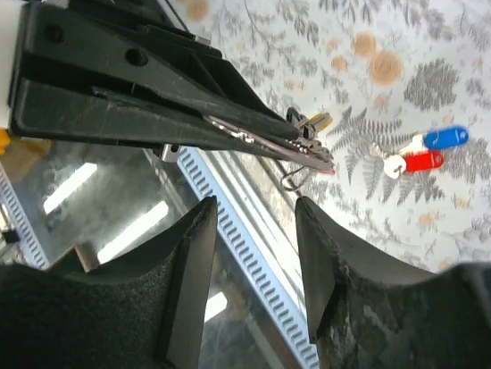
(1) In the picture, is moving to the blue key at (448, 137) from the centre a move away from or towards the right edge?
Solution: towards
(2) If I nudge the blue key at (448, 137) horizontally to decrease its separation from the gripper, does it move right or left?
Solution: left
